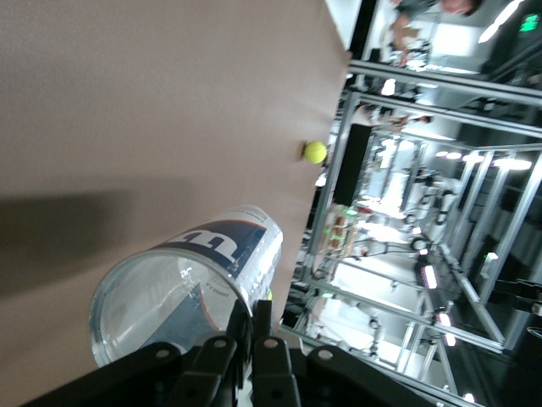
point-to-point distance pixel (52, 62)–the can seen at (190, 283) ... 0.181 metres
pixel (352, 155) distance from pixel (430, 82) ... 0.748 metres
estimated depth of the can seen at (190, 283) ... 0.213 metres
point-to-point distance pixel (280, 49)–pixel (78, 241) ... 0.488 metres
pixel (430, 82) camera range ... 1.159 metres
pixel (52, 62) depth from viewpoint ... 0.226 metres
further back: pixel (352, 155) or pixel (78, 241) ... pixel (352, 155)
